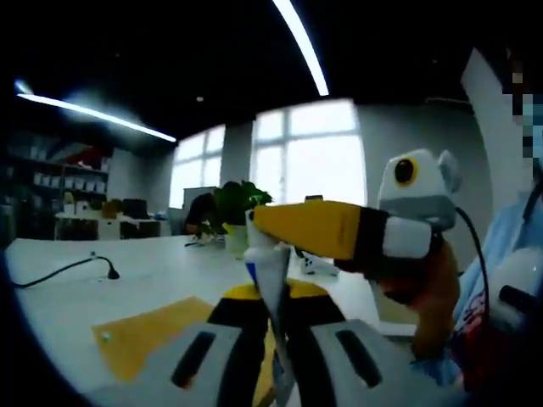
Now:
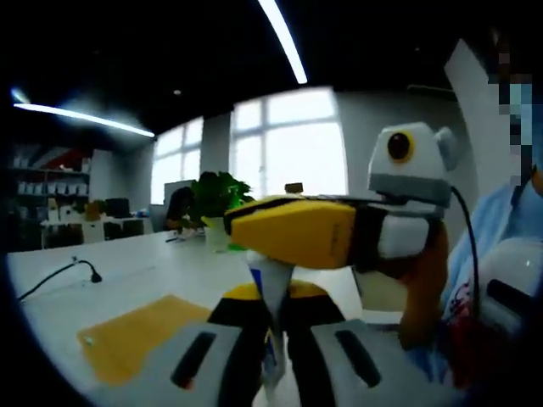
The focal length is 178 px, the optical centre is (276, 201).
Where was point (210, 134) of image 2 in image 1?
[232, 142]
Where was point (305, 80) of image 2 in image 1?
[326, 93]
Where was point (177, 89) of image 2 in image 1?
[200, 96]
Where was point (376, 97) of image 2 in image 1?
[395, 110]
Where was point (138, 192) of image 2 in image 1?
[157, 195]
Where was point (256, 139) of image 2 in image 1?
[278, 150]
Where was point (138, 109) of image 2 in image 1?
[160, 114]
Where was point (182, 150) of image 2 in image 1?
[203, 156]
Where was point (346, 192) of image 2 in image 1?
[364, 204]
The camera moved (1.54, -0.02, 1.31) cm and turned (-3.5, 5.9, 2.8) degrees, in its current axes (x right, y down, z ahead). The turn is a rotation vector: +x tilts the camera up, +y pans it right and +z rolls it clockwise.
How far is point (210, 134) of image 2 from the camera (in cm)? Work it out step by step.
Same point in image 1: (232, 142)
Lens distortion: too large to triangulate
Depth by eye: about 286.8 cm
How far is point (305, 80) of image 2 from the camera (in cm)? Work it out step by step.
Same point in image 1: (326, 93)
Lens distortion: too large to triangulate
Depth by eye: about 197.6 cm
